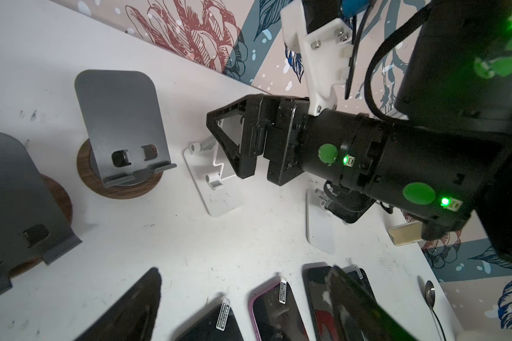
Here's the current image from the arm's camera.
Please say if the smartphone at [207, 327] is on the left or right of the tool. Reply in plain English.
Answer:
For alignment with the smartphone at [207, 327], the direction of travel is left.
How far is the phone at [278, 322] laterally from where the fingertips are? Reply in plain English.
Answer:
Relative to the jaws, the side-to-side position of the phone at [278, 322] is 4.4 centimeters to the right.
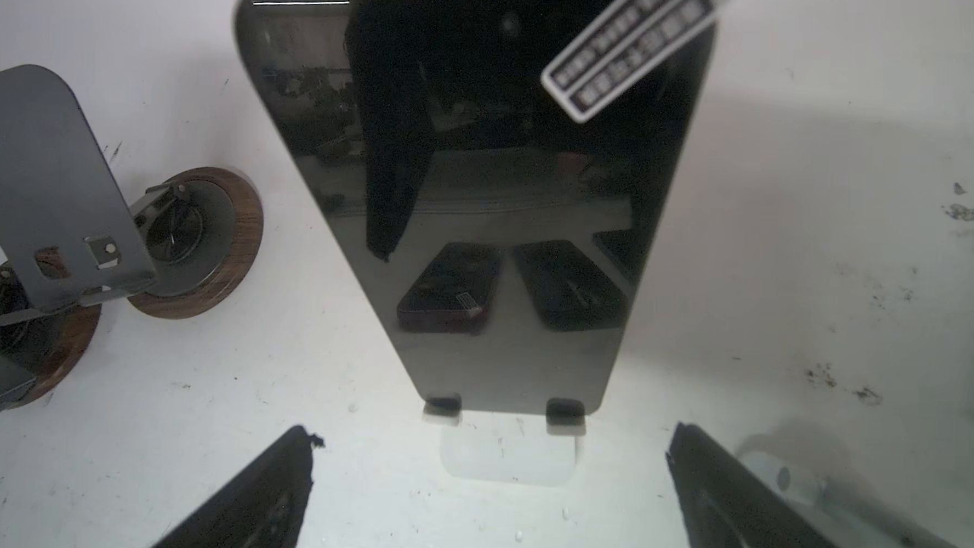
Please say if the dark phone at [444, 303] is on the left or right of the tool. Reply in plain English.
Answer:
For alignment with the dark phone at [444, 303], the direction of travel is left.
